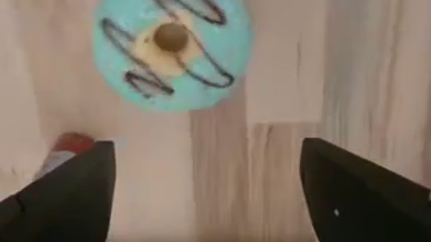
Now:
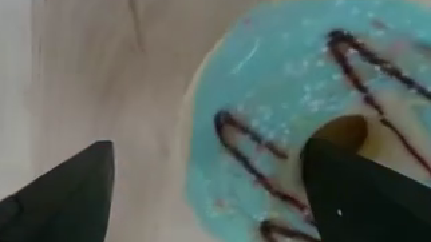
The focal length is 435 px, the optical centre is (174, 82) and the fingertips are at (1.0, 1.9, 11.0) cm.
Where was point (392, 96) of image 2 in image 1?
[182, 13]
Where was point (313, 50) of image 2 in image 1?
out of view
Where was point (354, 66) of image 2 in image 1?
out of view
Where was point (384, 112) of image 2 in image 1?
[181, 21]
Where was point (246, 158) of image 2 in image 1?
[116, 40]
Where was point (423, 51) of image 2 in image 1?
out of view
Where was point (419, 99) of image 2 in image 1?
[192, 14]
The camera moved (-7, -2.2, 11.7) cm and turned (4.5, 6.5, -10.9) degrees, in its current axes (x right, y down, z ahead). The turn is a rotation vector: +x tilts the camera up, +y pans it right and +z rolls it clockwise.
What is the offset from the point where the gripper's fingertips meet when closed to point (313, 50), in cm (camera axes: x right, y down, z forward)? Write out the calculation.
Same point in image 1: out of view, so can't triangulate
Depth ≈ 9.6 cm
Right of the camera = (x − centre x) × depth / focal length = (313 − 174) × 9.6 / 435 = 3.1 cm
Down from the camera = (y − centre y) × depth / focal length = (50 − 82) × 9.6 / 435 = -0.7 cm
From the fingertips = (right, down, depth) − fingertips = (3.1, -0.7, 9.6) − (1.0, 1.9, 11.0) = (2.1, -2.6, -1.4) cm
Is that point where the fingertips would close? no
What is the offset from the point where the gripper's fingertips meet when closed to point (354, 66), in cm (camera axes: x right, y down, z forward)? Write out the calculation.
Same point in image 1: out of view, so can't triangulate
Depth ≈ 9.6 cm
Right of the camera = (x − centre x) × depth / focal length = (354 − 174) × 9.6 / 435 = 4.0 cm
Down from the camera = (y − centre y) × depth / focal length = (66 − 82) × 9.6 / 435 = -0.4 cm
From the fingertips = (right, down, depth) − fingertips = (4.0, -0.4, 9.6) − (1.0, 1.9, 11.0) = (3.0, -2.3, -1.4) cm
Is that point where the fingertips would close? no
